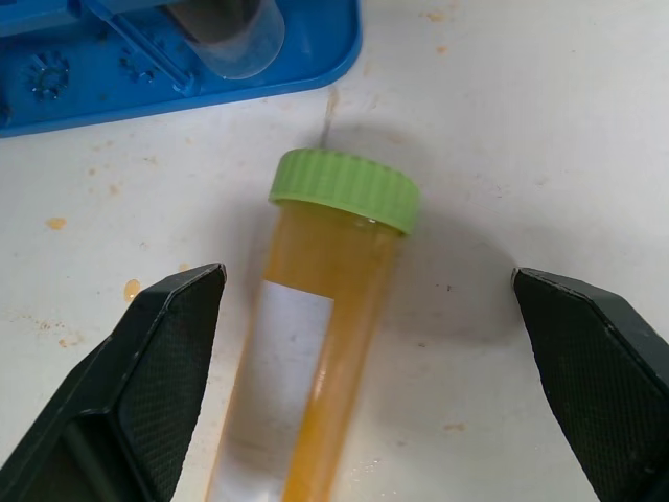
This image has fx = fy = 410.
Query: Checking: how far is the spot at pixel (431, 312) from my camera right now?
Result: about 10.6 centimetres
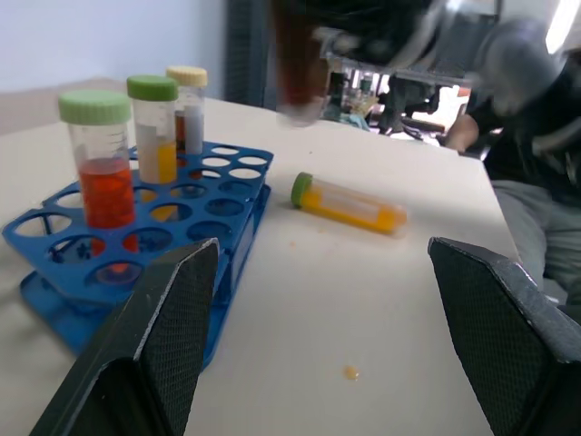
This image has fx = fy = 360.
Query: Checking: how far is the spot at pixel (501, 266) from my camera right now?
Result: about 7.3 centimetres
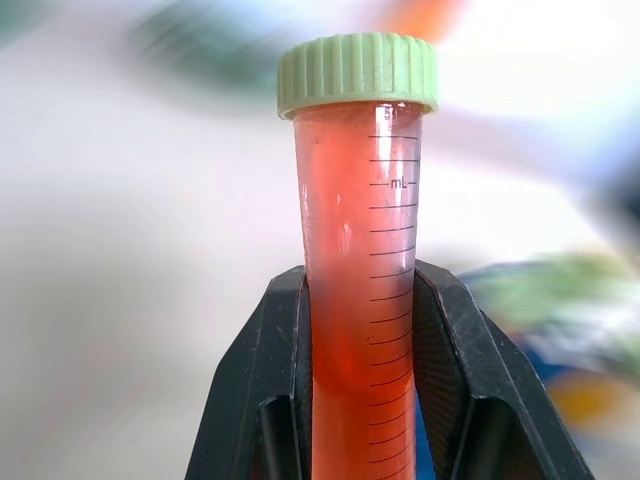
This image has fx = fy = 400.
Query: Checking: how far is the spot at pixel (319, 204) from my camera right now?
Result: about 8.1 centimetres
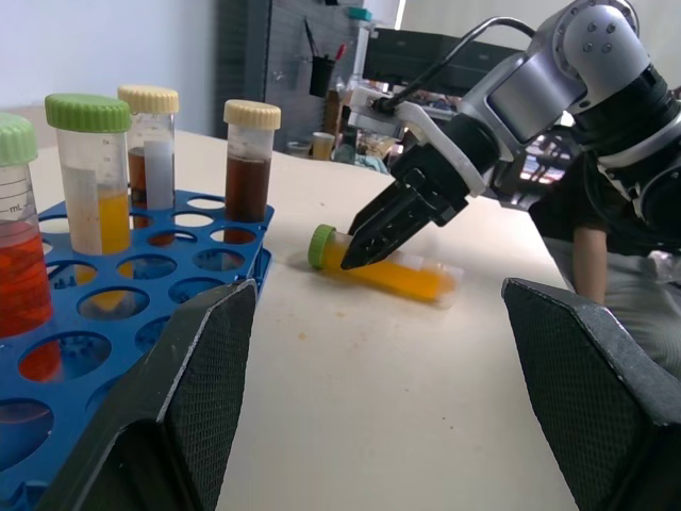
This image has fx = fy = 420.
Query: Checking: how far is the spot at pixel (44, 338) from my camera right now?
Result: about 15.4 centimetres
